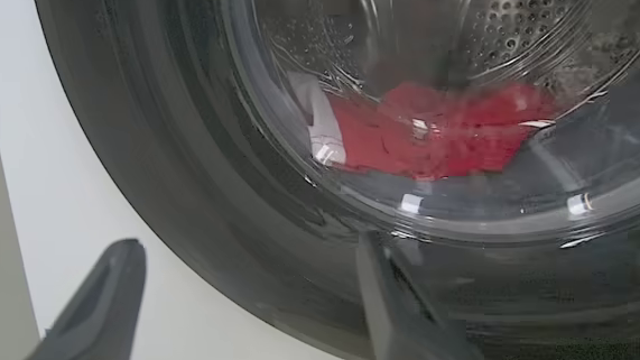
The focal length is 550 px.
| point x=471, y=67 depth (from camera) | 353 mm. |
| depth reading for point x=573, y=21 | 332 mm. |
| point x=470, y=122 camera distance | 370 mm. |
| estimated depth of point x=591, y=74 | 350 mm. |
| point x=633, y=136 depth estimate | 343 mm. |
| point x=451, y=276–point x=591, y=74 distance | 151 mm. |
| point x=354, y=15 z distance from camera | 328 mm. |
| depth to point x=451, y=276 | 358 mm. |
